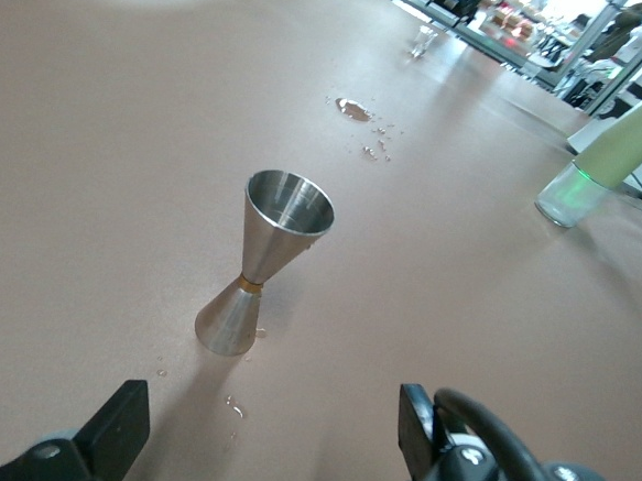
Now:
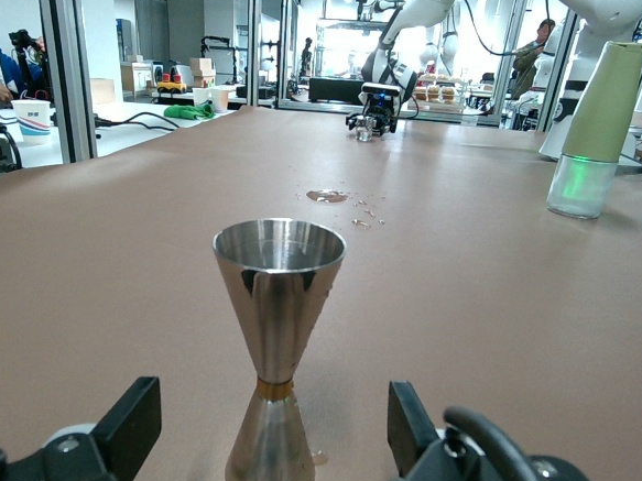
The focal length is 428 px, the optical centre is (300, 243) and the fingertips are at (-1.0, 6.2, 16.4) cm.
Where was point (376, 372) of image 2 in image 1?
[323, 289]
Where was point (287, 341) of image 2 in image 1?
[270, 265]
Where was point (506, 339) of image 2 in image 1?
[429, 302]
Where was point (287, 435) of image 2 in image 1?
[246, 315]
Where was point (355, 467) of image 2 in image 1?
[281, 348]
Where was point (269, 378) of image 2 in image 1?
[248, 276]
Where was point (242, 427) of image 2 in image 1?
[217, 297]
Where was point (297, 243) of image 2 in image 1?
[306, 199]
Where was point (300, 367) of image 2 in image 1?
[271, 277]
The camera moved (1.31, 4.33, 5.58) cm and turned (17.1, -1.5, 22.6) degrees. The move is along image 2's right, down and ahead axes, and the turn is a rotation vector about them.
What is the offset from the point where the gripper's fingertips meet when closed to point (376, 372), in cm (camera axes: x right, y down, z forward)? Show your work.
In image 1: (323, 289)
Lens distortion: small
Without the rotation = (323, 289) rotated by (-17.1, 1.5, -22.6) degrees = (380, 407)
Parallax in y = 407 - 372 = 35 px
Pixels from centre = 407 - 243 = 164 px
Depth = (focal length × move down - pixels from centre × move ahead) / parallax = (428 × 4.33 - 164 × 5.58) / 35 = (1853.24 - 915.12) / 35 = 938.12 / 35 = 26.8 cm
Right of the camera = (x - centre x) × depth / focal length = (376 - 300) × 26.8 / 428 = 4.8 cm
Down from the camera = (y - centre y) × depth / focal length = (372 - 243) × 26.8 / 428 = 8.1 cm
From the fingertips = (right, down, depth) - fingertips = (4.8, 8.1, 26.8) - (-1.0, 6.2, 16.4) = (5.8, 1.9, 10.4) cm
Between the fingers? no
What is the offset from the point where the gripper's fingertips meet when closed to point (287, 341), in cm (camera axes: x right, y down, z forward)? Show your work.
In image 1: (270, 265)
Lens distortion: small
Without the rotation = (270, 265) rotated by (-17.1, 1.5, -22.6) degrees = (317, 404)
Parallax in y = 404 - 341 = 63 px
Pixels from centre = 404 - 243 = 161 px
Depth = (focal length × move down - pixels from centre × move ahead) / parallax = (428 × 4.33 - 161 × 5.58) / 63 = (1853.24 - 898.38) / 63 = 954.86 / 63 = 15.2 cm
Right of the camera = (x - centre x) × depth / focal length = (287 - 300) × 15.2 / 428 = -0.5 cm
Down from the camera = (y - centre y) × depth / focal length = (341 - 243) × 15.2 / 428 = 3.5 cm
From the fingertips = (right, down, depth) - fingertips = (-0.5, 3.5, 15.2) - (-1.0, 6.2, 16.4) = (0.5, -2.7, -1.2) cm
Between the fingers? no
